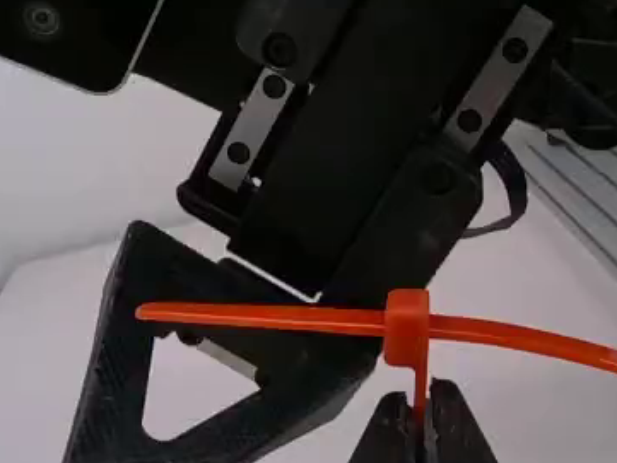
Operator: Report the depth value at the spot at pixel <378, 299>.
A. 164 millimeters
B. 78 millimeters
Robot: A. 164 millimeters
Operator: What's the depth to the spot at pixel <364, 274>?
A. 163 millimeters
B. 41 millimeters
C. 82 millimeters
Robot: A. 163 millimeters
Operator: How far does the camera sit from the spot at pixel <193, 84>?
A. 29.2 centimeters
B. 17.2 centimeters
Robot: B. 17.2 centimeters
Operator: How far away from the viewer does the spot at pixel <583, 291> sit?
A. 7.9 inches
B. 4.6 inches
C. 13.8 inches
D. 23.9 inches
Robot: D. 23.9 inches
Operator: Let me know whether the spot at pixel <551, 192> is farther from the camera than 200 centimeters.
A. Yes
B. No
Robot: B. No
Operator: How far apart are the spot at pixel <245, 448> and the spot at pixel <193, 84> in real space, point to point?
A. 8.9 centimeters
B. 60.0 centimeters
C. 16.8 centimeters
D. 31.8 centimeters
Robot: A. 8.9 centimeters
